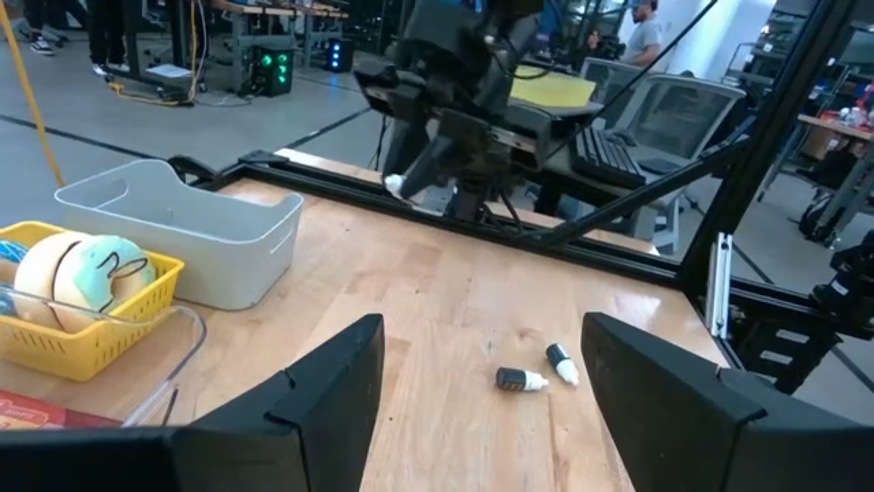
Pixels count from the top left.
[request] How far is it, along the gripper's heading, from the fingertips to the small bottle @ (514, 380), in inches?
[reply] 9.8 in
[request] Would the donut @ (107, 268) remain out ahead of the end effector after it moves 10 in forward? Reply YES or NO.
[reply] NO
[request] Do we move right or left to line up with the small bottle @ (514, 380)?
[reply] right
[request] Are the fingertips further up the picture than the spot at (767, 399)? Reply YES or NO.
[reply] YES
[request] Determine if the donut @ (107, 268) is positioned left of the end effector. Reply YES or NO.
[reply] YES
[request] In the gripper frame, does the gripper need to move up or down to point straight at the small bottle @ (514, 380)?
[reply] down
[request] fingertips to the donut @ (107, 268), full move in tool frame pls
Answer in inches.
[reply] 10.3 in to the left, 2.8 in down, 8.2 in forward
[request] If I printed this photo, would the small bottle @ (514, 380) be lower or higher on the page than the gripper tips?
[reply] lower
